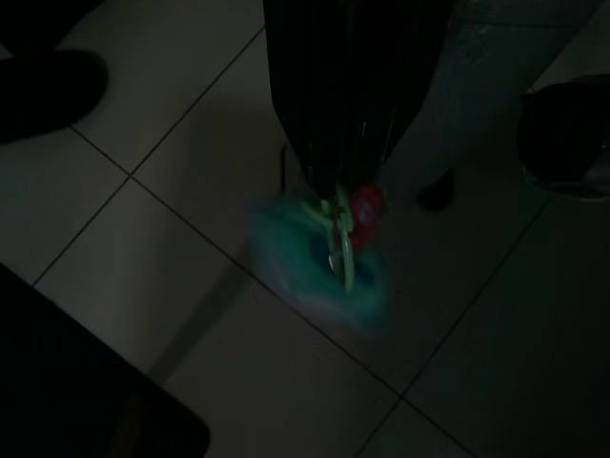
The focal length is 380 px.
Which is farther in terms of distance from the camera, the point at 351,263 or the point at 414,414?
the point at 414,414

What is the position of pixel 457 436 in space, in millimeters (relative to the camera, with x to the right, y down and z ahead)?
(276, 360, 675)

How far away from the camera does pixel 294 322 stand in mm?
648

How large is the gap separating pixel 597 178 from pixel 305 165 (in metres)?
0.316

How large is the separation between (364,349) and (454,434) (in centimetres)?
23.0

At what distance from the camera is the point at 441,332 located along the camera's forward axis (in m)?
0.663

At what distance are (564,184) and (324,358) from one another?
45.8 cm

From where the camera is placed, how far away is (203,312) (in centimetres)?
64.1

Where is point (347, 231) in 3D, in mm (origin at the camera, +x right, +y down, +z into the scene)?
(12, -1, 107)

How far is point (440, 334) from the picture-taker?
2.176ft

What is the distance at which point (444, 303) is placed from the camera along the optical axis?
0.661 meters

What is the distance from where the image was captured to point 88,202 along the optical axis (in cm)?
62.5

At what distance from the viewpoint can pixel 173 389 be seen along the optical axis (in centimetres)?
64.0

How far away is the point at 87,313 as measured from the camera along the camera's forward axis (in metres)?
0.626

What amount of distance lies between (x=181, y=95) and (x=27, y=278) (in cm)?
39.4

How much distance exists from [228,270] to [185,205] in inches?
5.17

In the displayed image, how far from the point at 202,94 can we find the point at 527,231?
2.020 feet

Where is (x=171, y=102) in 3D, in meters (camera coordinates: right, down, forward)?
(-0.225, -0.226, 0.636)

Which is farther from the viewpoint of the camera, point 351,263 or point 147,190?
point 147,190

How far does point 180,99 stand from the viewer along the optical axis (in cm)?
63.7
